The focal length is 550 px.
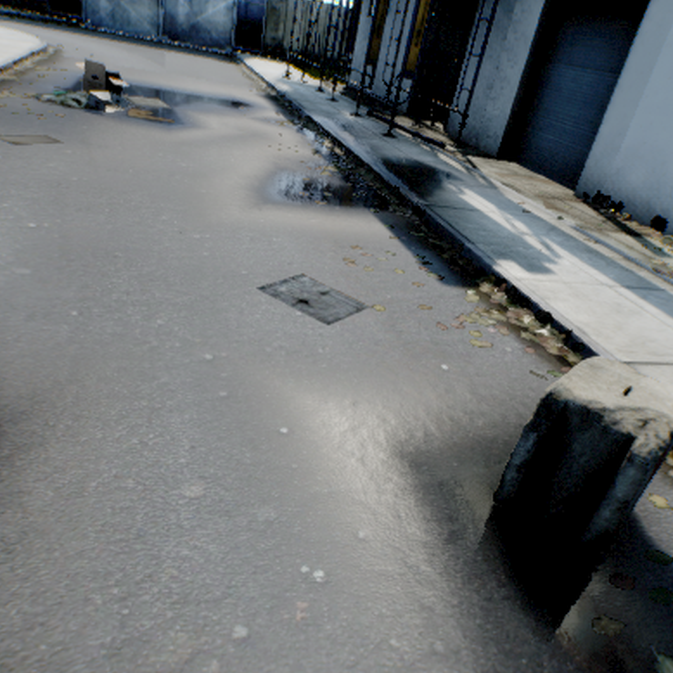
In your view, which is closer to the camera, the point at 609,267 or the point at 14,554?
the point at 14,554

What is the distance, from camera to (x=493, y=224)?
8.83 m

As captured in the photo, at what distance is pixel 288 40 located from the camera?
3459 centimetres

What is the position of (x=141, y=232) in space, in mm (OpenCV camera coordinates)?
(-2217, -1162, 6339)

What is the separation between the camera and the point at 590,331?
18.6ft

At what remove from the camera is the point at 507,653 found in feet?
8.34

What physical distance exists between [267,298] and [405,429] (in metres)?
2.16

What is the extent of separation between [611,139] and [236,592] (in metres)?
11.9

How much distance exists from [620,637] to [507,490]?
3.03 ft

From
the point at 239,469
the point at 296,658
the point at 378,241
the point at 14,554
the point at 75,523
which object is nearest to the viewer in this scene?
the point at 296,658

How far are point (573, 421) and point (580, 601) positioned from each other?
95 centimetres

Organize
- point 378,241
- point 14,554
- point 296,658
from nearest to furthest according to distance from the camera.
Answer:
point 296,658 < point 14,554 < point 378,241

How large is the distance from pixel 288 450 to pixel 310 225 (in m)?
4.74

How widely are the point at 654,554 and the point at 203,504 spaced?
2683 millimetres

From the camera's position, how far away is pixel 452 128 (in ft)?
58.0

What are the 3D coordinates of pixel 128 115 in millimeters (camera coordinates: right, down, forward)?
(-4468, -4734, 12143)

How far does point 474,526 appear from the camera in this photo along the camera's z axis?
3.23m

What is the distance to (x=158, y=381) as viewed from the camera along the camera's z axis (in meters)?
3.92

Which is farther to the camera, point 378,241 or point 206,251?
point 378,241

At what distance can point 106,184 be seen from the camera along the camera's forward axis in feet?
25.1

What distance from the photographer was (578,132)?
42.0ft

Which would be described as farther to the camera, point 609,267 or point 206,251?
point 609,267

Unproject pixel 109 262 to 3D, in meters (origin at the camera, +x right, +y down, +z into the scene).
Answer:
(-2.24, -0.72, 5.51)
